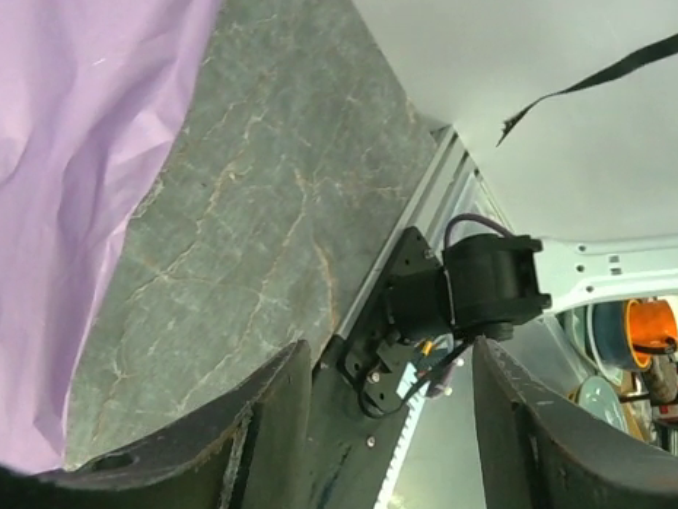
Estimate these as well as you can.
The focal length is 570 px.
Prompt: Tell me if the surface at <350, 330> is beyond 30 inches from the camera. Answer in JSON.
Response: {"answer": false}

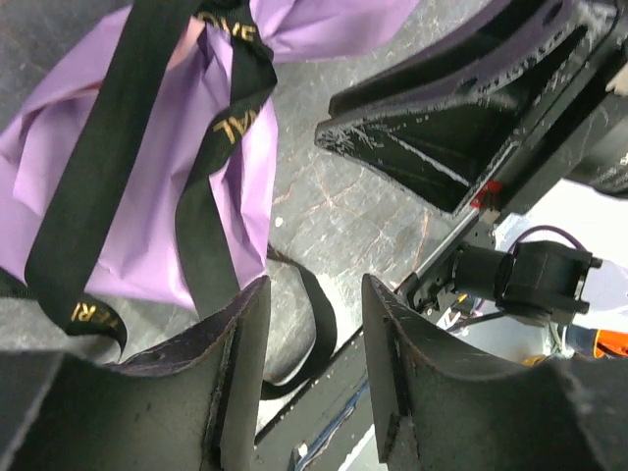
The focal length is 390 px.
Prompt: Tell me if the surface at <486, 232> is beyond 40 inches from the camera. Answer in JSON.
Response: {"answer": false}

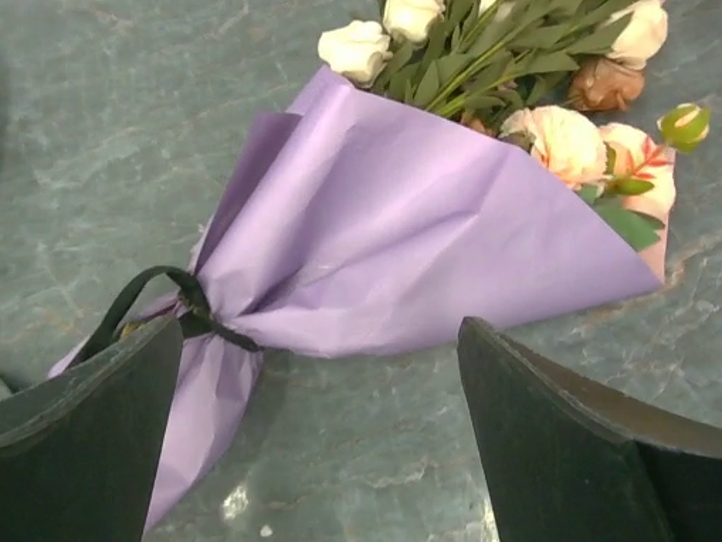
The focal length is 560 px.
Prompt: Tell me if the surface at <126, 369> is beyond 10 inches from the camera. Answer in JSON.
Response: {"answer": false}

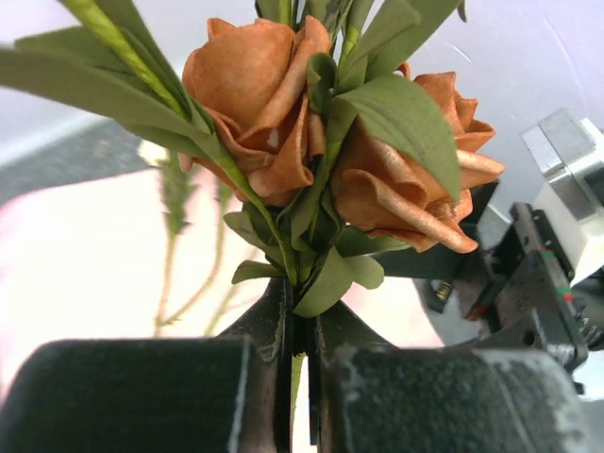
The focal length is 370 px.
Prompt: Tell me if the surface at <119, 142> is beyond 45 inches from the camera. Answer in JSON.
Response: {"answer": false}

